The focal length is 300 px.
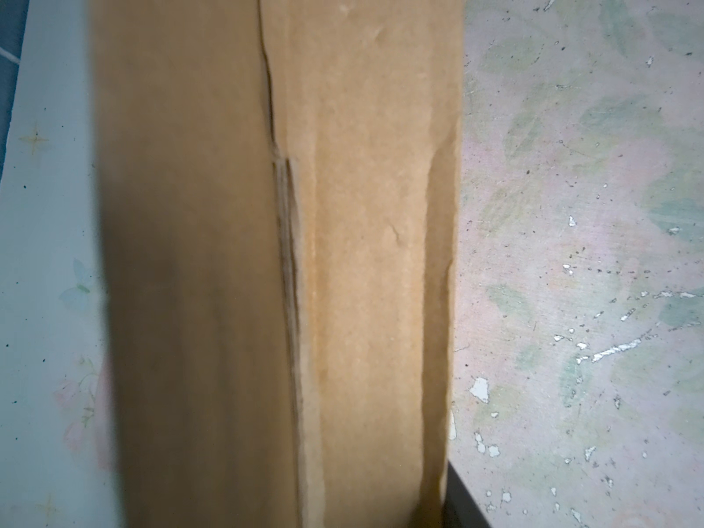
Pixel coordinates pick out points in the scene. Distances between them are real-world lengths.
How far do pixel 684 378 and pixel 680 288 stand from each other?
0.056m

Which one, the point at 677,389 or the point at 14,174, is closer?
the point at 677,389

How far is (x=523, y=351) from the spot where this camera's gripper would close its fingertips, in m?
0.165

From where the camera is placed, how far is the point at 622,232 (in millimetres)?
197

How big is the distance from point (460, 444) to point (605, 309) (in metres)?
0.135

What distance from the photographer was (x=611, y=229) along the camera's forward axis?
19.9 cm

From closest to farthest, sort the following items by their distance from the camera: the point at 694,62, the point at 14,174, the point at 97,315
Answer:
the point at 694,62
the point at 97,315
the point at 14,174

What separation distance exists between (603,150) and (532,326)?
12.6 cm

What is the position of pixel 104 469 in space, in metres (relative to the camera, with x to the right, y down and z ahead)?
(-0.227, 0.176, 0.271)

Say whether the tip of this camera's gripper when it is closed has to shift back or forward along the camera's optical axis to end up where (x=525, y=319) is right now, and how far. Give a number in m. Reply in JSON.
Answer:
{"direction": "forward", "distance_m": 0.115}

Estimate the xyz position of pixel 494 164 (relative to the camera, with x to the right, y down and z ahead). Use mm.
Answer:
(107, -68, 221)

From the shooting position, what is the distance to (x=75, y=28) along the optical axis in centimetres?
32.4

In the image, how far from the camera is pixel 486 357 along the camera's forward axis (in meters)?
0.208

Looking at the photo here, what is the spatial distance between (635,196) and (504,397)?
0.160 m

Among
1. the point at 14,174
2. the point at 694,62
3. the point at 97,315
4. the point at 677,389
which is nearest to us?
the point at 677,389

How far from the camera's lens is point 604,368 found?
0.190m

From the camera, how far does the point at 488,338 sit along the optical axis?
0.685 feet

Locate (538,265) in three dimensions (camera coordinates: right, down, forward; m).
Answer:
(0.135, 0.001, 0.207)

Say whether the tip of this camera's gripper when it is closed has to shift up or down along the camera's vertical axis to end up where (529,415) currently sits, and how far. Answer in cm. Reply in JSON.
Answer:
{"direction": "down", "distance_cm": 4.3}

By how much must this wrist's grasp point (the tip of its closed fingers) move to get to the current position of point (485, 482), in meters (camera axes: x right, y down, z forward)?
(0.093, 0.090, 0.109)

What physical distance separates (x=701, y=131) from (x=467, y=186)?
153 mm

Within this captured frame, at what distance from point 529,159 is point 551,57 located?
7.1 centimetres

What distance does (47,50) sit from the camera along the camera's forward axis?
0.329 metres

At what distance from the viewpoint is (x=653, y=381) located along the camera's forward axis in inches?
7.21

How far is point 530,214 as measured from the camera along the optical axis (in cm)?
21.2

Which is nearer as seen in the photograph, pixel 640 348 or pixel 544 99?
pixel 640 348

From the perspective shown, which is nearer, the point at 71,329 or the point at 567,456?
the point at 567,456
